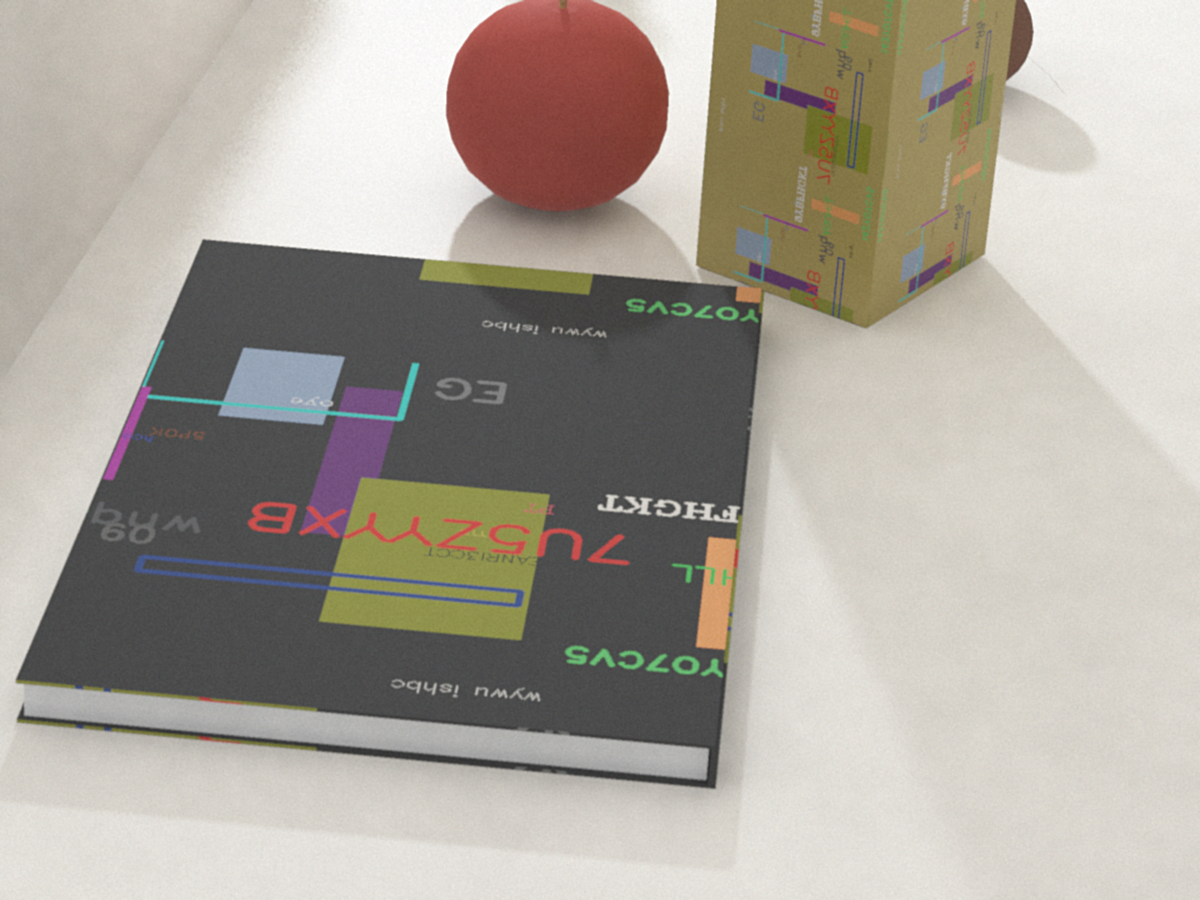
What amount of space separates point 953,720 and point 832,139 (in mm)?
229

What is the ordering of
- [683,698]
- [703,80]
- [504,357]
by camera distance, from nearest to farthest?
1. [683,698]
2. [504,357]
3. [703,80]

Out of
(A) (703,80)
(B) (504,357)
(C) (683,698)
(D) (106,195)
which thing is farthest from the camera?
(A) (703,80)

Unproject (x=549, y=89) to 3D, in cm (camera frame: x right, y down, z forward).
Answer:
(-1.5, -10.9, 108.0)

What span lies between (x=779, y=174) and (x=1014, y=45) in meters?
0.178

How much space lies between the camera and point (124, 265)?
3.513ft

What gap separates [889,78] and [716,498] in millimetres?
153

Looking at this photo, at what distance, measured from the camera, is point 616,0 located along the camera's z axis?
1.280m

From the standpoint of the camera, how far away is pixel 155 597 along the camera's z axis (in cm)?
88.3

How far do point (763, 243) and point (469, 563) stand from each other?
20.7 centimetres

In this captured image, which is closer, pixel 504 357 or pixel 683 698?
pixel 683 698

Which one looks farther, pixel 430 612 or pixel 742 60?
pixel 742 60

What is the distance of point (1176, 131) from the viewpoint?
1.205 meters

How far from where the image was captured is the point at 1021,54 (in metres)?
1.209

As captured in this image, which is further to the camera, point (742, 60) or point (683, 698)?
point (742, 60)

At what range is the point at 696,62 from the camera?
123.4cm

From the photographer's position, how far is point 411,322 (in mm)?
1022

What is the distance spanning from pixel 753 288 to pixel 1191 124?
230 millimetres

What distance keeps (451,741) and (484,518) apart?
94mm

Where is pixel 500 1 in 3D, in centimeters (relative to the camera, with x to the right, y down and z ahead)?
(-3.6, -16.0, 127.2)

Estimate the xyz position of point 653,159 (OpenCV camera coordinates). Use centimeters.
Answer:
(1.7, -9.1, 111.2)

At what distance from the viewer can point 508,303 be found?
103.6 cm

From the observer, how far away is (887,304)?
3.498ft
